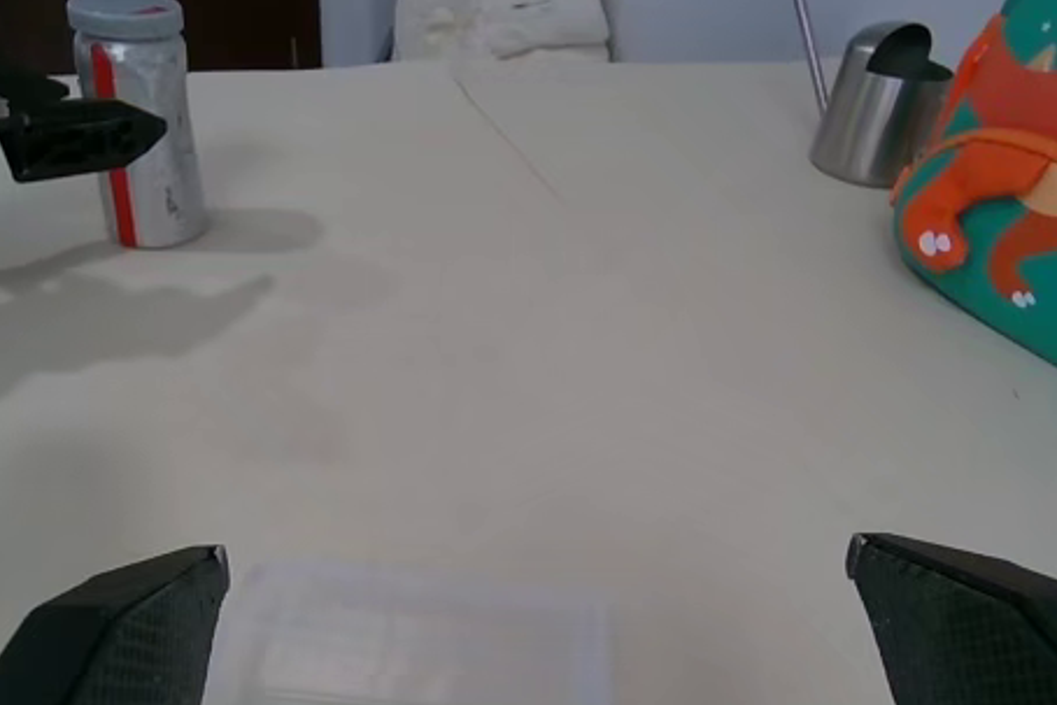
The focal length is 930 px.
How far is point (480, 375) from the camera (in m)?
0.410
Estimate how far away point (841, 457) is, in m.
0.385
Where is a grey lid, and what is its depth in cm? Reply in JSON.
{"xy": [108, 12], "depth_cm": 41.6}
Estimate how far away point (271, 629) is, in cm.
28.7
